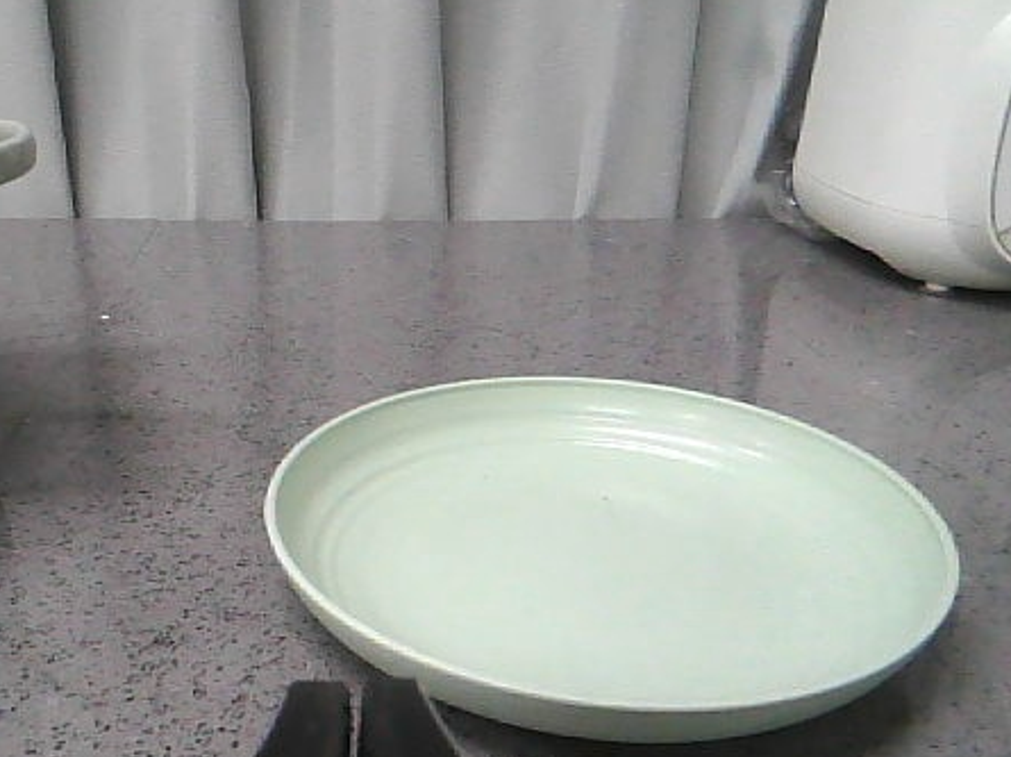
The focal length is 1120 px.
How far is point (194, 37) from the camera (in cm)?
71.1
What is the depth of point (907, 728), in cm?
29.1
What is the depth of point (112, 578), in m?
0.358
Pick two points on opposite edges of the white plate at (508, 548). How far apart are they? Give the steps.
Physical size ≈ 18.4 cm
Opposite edges: (267, 523), (952, 595)
Size in the image = √((952 - 267)² + (595 - 523)²) = 689 px
